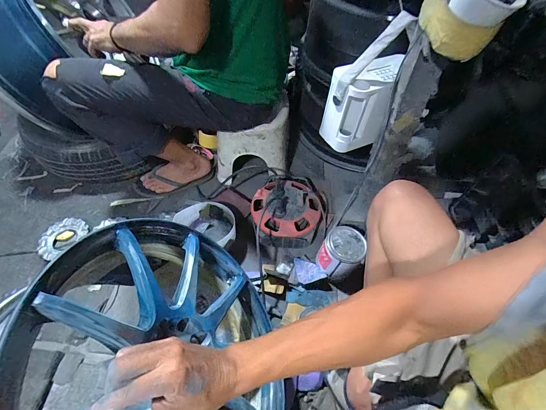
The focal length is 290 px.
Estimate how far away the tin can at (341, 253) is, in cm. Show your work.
Endpoints: (321, 268), (362, 234)
Actual size ≈ 13.9 cm
Size in the image = sqrt((362 - 321)^2 + (268 - 234)^2) = 53 px
Depth = focal length * actual size / size in the image = 290 * 13.9 / 53 = 76.1 cm
